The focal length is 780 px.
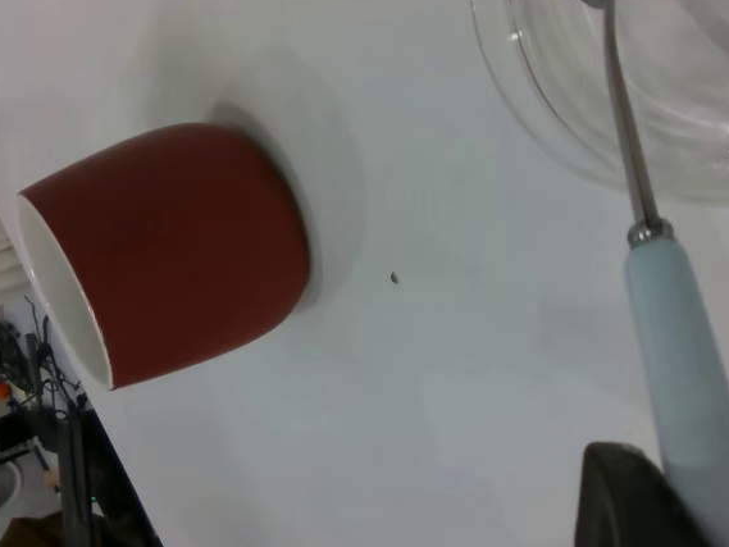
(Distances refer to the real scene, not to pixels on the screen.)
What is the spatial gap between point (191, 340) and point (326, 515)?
0.567 feet

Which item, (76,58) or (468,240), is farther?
(76,58)

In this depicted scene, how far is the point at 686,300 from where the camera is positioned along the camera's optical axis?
0.364 feet

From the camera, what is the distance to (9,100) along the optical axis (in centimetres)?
60.4

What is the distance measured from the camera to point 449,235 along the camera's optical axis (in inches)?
9.34

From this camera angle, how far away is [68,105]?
0.490 m

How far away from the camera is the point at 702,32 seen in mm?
151

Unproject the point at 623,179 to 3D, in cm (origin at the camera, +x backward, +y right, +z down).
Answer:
(-17.9, 5.9, -2.1)

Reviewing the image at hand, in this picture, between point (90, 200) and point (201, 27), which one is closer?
point (90, 200)

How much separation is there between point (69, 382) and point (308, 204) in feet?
4.055

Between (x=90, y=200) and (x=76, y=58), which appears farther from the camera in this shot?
(x=76, y=58)

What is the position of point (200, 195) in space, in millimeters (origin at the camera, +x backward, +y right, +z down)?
(-282, -59, -28)

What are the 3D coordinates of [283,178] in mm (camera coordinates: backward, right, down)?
(-304, -31, -37)

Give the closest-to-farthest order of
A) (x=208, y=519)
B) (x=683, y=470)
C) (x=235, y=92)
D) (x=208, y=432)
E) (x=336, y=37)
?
(x=683, y=470), (x=336, y=37), (x=235, y=92), (x=208, y=432), (x=208, y=519)

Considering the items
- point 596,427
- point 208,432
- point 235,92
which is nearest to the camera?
point 596,427

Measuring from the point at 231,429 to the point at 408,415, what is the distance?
8.72 inches

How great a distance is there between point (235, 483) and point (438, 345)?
1.041 feet

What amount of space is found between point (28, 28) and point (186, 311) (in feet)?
1.005

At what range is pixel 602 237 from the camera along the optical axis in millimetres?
190

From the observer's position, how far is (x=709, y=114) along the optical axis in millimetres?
157

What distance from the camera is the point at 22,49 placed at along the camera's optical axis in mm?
521

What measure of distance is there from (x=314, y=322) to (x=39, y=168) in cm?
38.2

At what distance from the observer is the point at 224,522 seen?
0.604 metres
